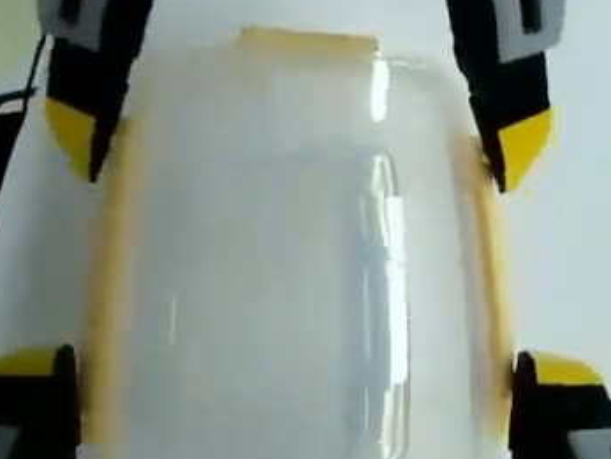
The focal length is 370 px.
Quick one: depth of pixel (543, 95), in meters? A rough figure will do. The estimated depth of pixel (543, 95) from the camera is 0.09 m.
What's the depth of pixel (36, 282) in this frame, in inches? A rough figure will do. The distance from the camera to pixel (36, 282) is 7 in.
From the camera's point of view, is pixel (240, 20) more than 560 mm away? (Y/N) N.
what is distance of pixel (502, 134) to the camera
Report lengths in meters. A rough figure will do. The depth of pixel (502, 134) is 0.11 m.
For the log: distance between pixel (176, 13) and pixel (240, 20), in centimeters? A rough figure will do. distance from pixel (176, 13) to pixel (240, 20) is roughly 5 cm
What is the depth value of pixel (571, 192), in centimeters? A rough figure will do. Relative to the camera, pixel (571, 192) sits at a depth of 23 cm.
